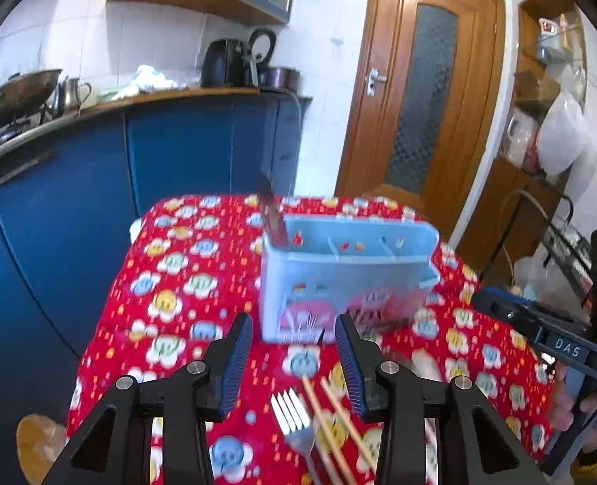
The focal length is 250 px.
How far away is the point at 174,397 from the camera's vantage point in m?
0.058

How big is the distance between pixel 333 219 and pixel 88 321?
0.718m

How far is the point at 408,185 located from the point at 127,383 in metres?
1.645

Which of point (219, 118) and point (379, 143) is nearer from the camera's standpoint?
point (219, 118)

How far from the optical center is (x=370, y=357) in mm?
83

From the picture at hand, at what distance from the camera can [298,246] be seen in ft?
0.805

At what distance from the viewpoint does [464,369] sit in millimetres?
215

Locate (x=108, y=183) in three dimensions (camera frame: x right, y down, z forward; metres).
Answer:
(-0.468, -0.152, 0.478)

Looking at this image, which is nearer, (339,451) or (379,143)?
(339,451)

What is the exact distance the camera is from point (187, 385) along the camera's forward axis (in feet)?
0.212

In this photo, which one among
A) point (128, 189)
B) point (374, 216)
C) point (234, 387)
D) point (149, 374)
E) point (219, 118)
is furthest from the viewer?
point (219, 118)

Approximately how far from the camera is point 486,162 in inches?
45.61

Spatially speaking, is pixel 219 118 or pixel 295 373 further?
pixel 219 118

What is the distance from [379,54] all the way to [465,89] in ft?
1.786

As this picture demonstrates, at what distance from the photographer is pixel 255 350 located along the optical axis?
0.731 ft

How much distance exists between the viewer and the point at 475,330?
265 millimetres

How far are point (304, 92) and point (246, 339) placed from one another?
1653 millimetres

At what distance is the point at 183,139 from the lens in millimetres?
671

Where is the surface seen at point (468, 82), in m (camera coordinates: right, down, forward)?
(0.988, -0.950, 0.985)

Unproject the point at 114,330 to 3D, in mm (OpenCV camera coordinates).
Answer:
(-198, 91, 204)

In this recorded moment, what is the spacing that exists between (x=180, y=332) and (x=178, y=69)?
1.348 m

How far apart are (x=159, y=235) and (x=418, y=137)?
1468 millimetres

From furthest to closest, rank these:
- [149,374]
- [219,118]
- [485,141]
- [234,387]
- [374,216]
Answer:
[485,141], [219,118], [374,216], [149,374], [234,387]
